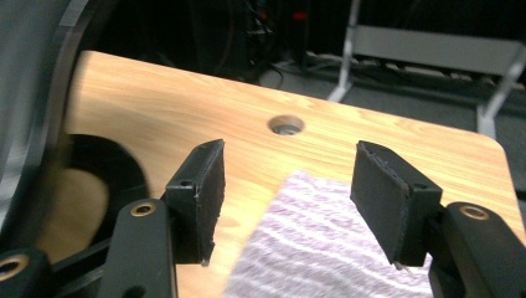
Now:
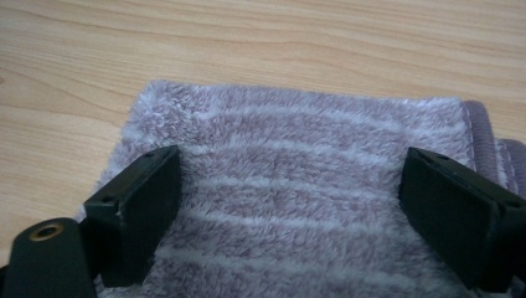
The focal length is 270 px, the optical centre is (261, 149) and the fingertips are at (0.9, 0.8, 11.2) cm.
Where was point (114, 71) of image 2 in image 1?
[266, 165]
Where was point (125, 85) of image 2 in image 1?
[271, 172]
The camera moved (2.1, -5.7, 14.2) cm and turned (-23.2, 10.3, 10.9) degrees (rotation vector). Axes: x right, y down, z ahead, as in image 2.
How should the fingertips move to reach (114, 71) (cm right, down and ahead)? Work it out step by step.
In image 1: (266, 165)
Lens distortion: small
With the camera's turn undone = (266, 165) rotated by (23.2, -10.3, -10.9) degrees = (208, 55)
Parallax in x = 208 - 114 = 94 px
Pixels from centre = 208 - 261 = -53 px
Depth = (focal length × move right - pixels from centre × move ahead) / parallax = (270 × 2.1 - (-53) × 14.2) / 94 = (567 - (-752.6)) / 94 = 1319.6 / 94 = 14.0 cm
Right of the camera = (x - centre x) × depth / focal length = (114 - 261) × 14.0 / 270 = -7.6 cm
Down from the camera = (y - centre y) × depth / focal length = (71 - 149) × 14.0 / 270 = -4.0 cm
Offset = (right, down, depth) - fingertips = (-7.6, -4.0, 14.0) - (0.9, 0.8, 11.2) = (-8.5, -4.8, 2.8) cm
If I closed now, would that point be between the fingertips? no
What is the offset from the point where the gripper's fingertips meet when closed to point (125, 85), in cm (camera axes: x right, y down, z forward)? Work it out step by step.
In image 1: (271, 172)
Lens distortion: small
With the camera's turn undone = (271, 172) rotated by (23.2, -10.3, -10.9) degrees = (215, 62)
Parallax in x = 215 - 125 = 90 px
Pixels from centre = 215 - 261 = -46 px
Depth = (focal length × move right - pixels from centre × move ahead) / parallax = (270 × 2.1 - (-46) × 14.2) / 90 = (567 - (-653.2)) / 90 = 1220.2 / 90 = 13.6 cm
Right of the camera = (x - centre x) × depth / focal length = (125 - 261) × 13.6 / 270 = -6.9 cm
Down from the camera = (y - centre y) × depth / focal length = (85 - 149) × 13.6 / 270 = -3.2 cm
Offset = (right, down, depth) - fingertips = (-6.9, -3.2, 13.6) - (0.9, 0.8, 11.2) = (-7.8, -4.0, 2.4) cm
If I closed now, would that point be between the fingertips? no
